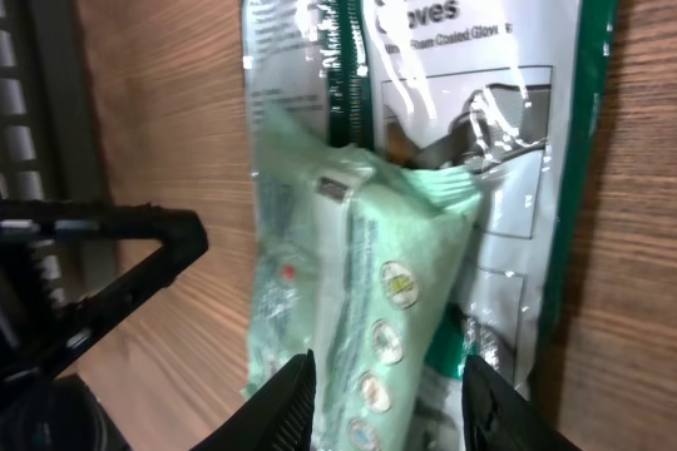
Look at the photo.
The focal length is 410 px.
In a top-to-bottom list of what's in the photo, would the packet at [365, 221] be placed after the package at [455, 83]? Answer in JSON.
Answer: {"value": "yes"}
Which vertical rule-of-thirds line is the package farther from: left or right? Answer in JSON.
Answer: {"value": "left"}
